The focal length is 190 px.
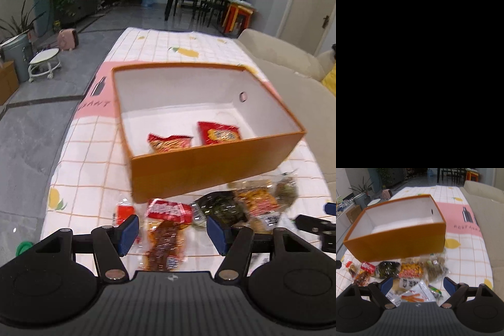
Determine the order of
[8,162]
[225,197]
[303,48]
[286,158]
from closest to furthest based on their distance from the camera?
1. [225,197]
2. [286,158]
3. [8,162]
4. [303,48]

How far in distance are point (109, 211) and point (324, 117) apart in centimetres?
77.9

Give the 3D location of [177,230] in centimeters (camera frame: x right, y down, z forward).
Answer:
(1.3, 8.5, 25.6)

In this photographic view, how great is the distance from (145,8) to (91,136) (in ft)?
13.682

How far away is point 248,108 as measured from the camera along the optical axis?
40.1cm

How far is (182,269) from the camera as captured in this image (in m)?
0.236

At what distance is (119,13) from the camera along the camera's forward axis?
2637 millimetres

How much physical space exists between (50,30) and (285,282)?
123.17 inches

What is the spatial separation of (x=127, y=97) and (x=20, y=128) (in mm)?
912

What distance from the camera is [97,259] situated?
0.069 meters

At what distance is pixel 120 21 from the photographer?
7.257 ft

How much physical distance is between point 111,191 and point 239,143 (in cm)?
19.7

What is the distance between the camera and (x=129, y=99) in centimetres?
36.6

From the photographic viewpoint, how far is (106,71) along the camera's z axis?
499mm

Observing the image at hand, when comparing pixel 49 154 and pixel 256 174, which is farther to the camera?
pixel 49 154

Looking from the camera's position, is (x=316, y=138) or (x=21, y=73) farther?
(x=21, y=73)

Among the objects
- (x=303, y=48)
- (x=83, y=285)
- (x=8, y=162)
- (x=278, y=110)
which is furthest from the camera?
(x=303, y=48)

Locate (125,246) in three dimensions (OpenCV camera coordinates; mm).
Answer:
(-24, 44, 101)

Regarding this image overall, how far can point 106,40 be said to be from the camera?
5.388 feet

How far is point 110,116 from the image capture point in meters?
0.383

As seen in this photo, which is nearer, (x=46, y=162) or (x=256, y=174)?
(x=256, y=174)

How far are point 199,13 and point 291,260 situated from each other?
402.5cm

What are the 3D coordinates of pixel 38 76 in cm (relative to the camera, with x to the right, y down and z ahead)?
(-103.8, -73.5, 115.7)
